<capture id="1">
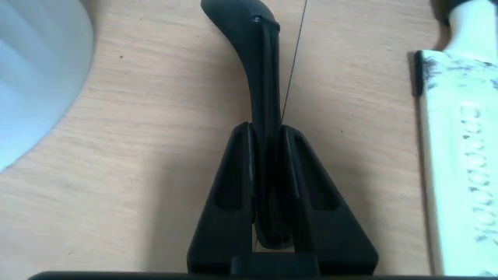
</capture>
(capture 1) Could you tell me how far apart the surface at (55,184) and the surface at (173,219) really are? My estimate is 0.075 m.
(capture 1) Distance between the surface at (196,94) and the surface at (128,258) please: Straight line: 0.103 m.
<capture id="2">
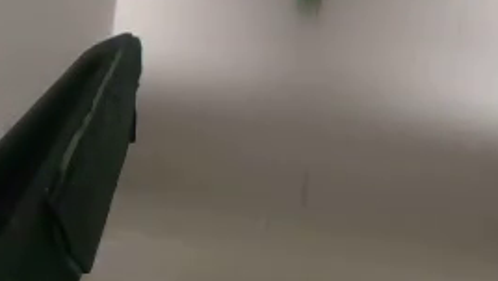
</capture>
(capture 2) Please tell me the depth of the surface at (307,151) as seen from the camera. 0.378 m or so.
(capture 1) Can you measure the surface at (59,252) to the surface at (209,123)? About 0.112 m, straight-line.
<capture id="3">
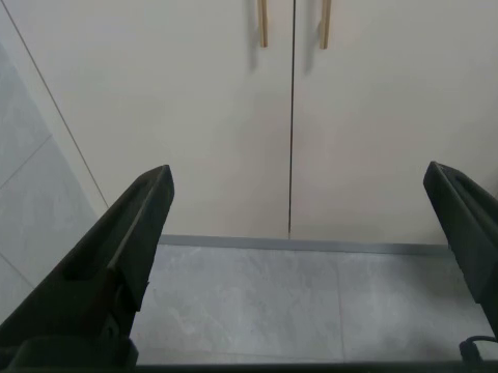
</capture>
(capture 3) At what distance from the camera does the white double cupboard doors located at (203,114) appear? The depth is 0.590 m.
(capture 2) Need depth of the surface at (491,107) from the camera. About 0.358 m.
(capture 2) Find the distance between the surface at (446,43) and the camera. 0.363 m.
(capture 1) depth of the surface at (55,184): About 0.152 m from the camera.
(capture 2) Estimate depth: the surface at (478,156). 0.360 m from the camera.
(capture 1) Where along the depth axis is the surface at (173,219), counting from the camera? The surface at (173,219) sits about 0.147 m away.
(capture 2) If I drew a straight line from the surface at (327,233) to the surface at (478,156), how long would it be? Roughly 0.102 m.
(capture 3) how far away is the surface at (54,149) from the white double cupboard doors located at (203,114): 0.301 m or so.
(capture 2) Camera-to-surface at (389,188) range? Maybe 0.370 m.
